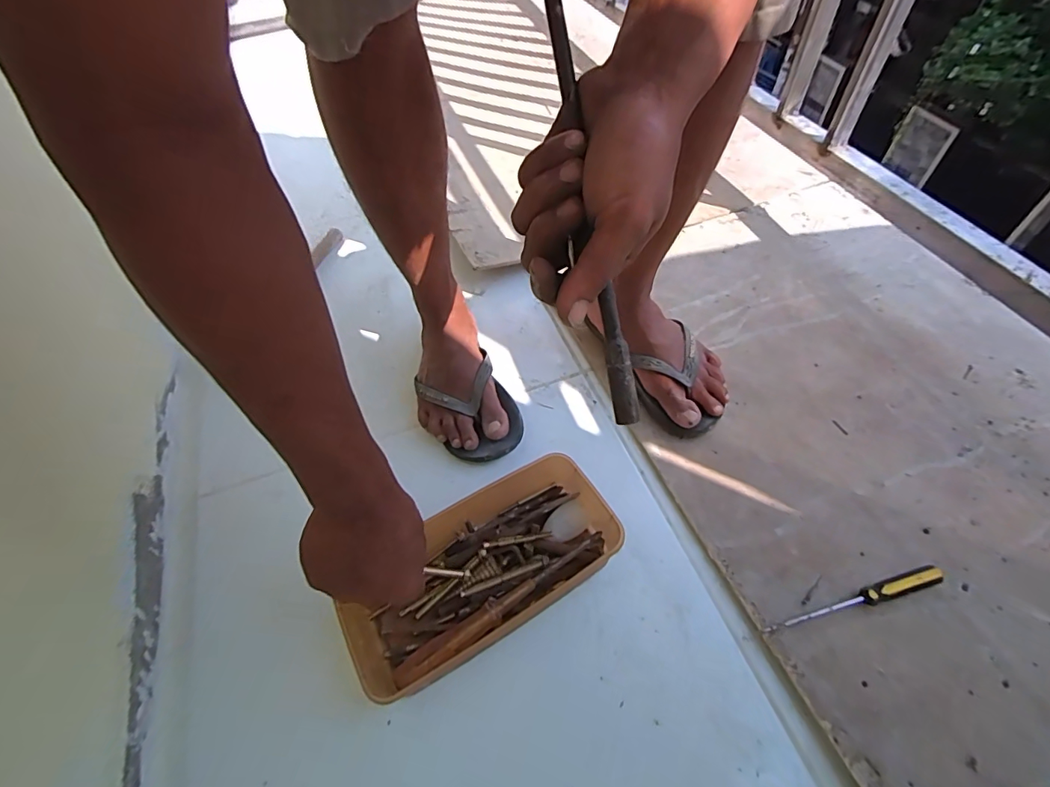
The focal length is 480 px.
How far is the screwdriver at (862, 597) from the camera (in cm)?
44.7
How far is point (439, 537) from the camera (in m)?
0.436
